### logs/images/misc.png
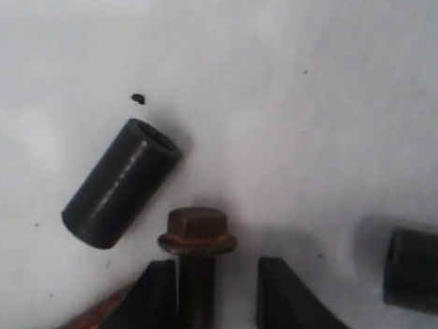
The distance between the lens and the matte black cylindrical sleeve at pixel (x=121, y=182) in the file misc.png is 11.4 cm.
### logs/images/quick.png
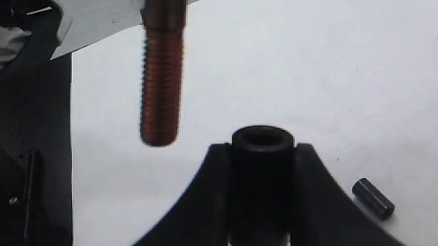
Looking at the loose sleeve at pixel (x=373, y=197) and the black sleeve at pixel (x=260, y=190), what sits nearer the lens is the black sleeve.
